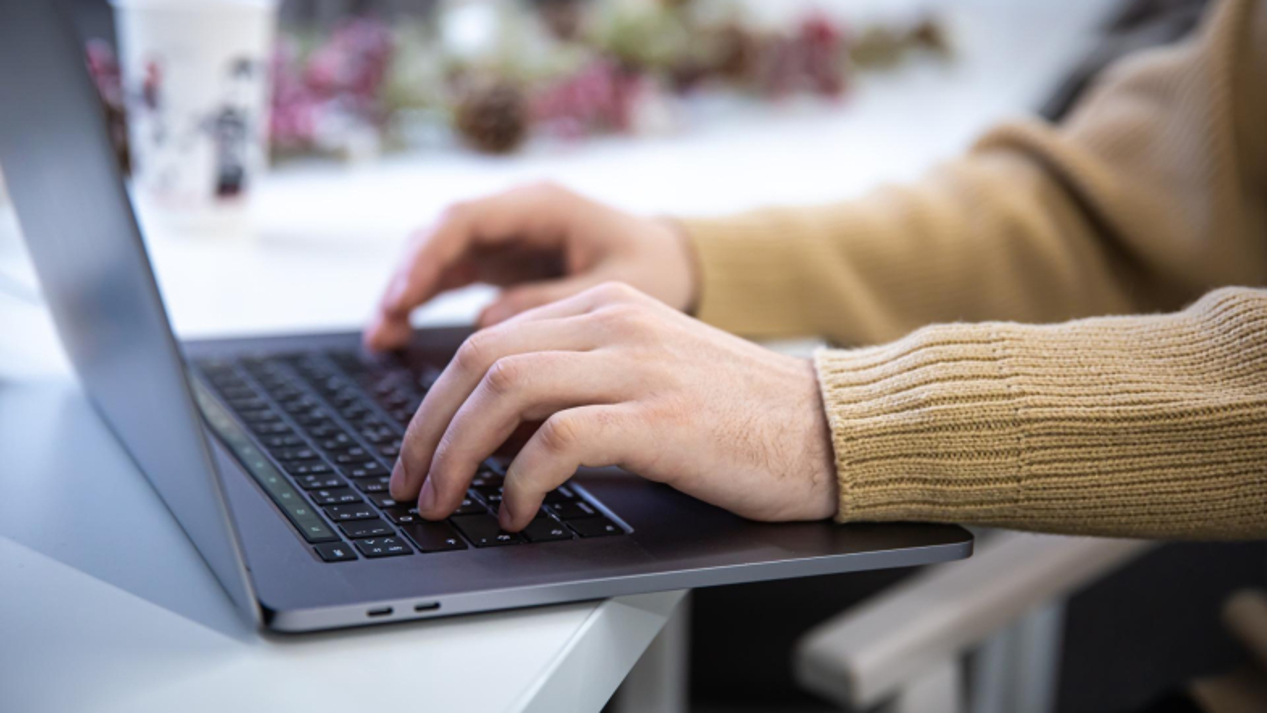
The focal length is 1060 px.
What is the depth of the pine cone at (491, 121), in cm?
123.3
